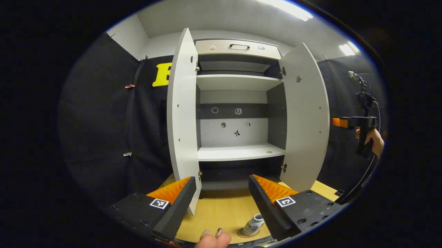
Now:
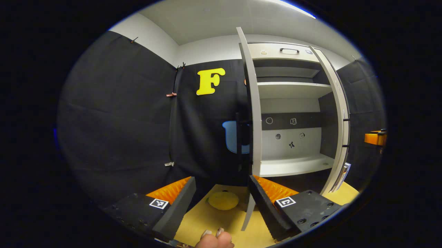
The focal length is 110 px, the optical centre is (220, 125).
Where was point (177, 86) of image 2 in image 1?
[136, 78]
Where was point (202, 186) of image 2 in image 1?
[160, 175]
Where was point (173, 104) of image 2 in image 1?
[130, 95]
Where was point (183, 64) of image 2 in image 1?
[146, 57]
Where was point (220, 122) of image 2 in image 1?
hidden
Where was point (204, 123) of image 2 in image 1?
[157, 114]
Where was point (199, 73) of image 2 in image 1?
[157, 66]
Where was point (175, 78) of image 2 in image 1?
[136, 71]
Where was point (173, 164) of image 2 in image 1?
[131, 154]
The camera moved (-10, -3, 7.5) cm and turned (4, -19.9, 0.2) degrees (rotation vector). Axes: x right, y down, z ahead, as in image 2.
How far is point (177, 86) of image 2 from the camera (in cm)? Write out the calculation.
Match in image 1: (136, 78)
Lens distortion: too large to triangulate
Depth: about 101.4 cm
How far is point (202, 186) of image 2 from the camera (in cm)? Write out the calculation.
Match in image 1: (160, 175)
Lens distortion: too large to triangulate
Depth: about 97.6 cm
